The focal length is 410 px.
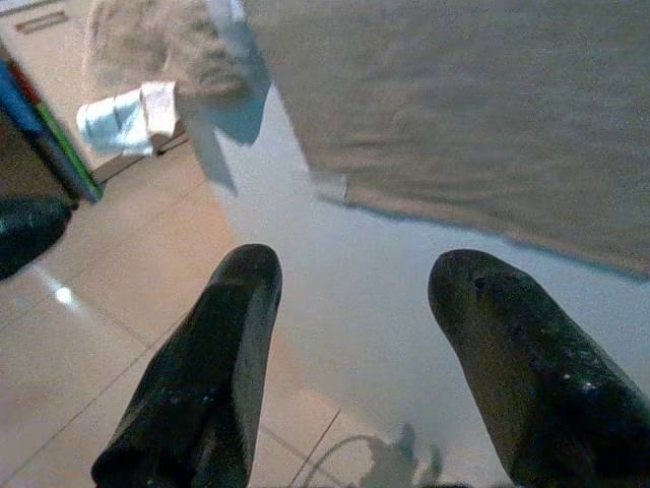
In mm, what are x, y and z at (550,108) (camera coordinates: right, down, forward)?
(119, -69, 215)

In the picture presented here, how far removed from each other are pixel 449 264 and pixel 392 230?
281mm

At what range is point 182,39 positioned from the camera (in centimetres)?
34.6

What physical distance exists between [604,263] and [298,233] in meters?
0.31

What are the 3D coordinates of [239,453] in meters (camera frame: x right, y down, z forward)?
(-0.014, 0.034, 0.065)

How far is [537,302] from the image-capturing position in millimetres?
71

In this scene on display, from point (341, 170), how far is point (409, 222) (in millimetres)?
74

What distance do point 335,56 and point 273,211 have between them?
9.53 inches

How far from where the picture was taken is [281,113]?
36.5 cm

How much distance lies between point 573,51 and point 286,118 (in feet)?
0.76

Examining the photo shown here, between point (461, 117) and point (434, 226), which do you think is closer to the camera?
point (461, 117)

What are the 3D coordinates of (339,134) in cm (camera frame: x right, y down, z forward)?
(1.2, -8.3, 32.7)

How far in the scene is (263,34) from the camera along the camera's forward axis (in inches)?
11.80

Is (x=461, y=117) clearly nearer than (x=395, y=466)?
Yes

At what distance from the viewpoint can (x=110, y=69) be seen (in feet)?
1.46

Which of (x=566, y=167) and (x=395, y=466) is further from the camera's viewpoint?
(x=395, y=466)

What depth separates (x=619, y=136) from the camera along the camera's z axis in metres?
0.20

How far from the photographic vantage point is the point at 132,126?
1.521ft

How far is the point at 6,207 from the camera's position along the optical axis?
0.639 ft

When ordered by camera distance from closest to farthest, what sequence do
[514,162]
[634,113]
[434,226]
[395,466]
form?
[634,113] < [514,162] < [434,226] < [395,466]

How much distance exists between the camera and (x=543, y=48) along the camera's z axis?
0.20 metres

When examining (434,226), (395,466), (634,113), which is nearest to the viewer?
(634,113)

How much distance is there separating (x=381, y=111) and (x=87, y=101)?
0.36 m
